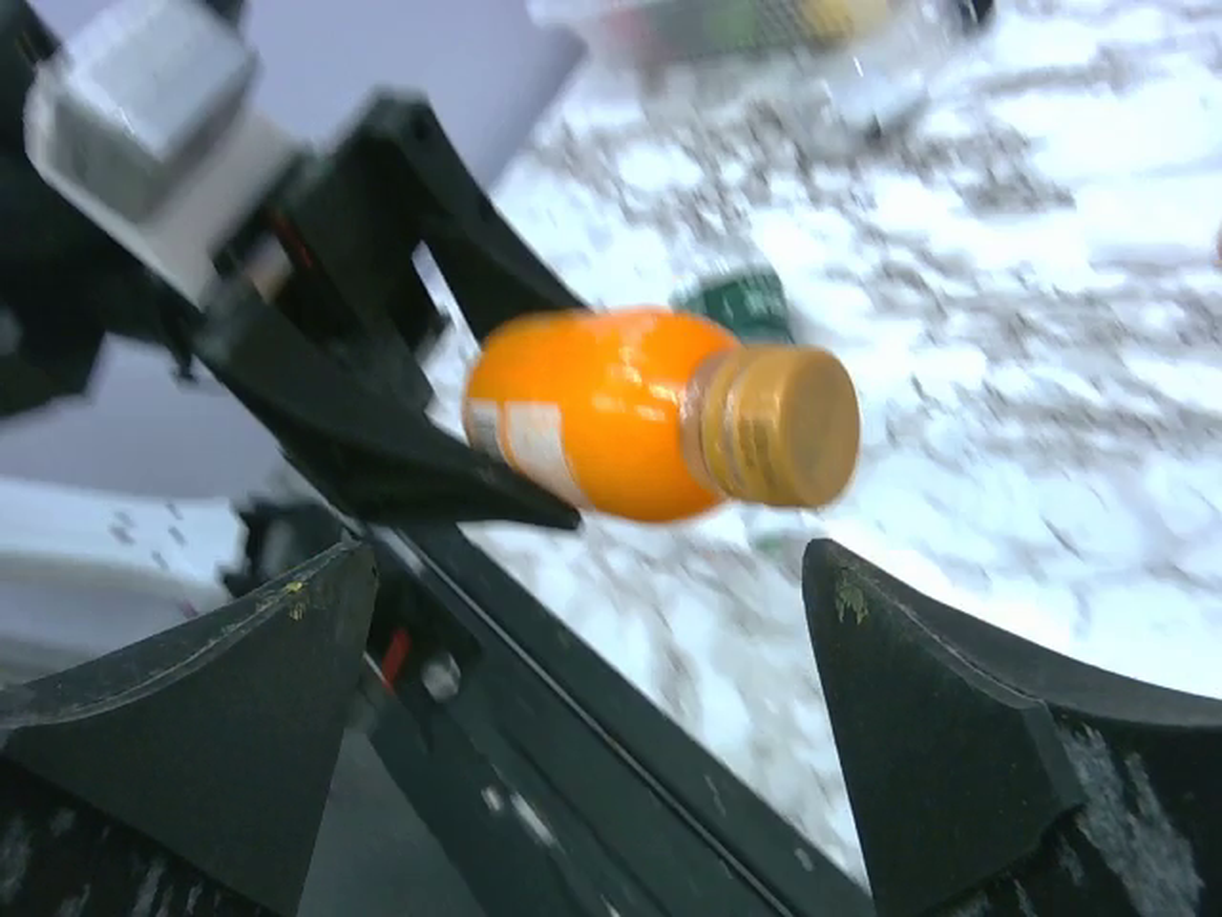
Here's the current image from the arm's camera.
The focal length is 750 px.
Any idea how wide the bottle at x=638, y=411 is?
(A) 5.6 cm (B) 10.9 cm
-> (A)
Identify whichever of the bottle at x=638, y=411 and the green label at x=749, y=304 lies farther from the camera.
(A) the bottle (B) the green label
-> (B)
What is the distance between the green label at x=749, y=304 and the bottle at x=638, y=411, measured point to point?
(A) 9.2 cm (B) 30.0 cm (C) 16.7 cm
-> (B)
